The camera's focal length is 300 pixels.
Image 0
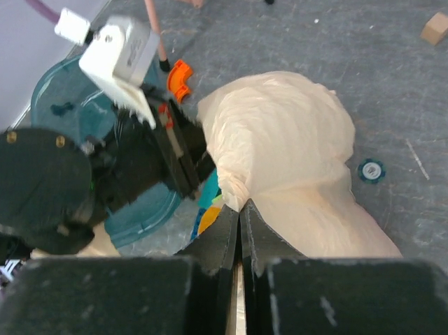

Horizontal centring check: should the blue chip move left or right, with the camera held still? Left.
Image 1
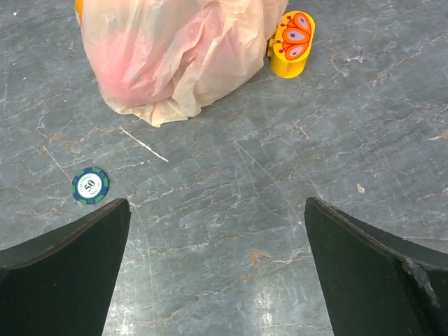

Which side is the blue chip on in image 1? Left.
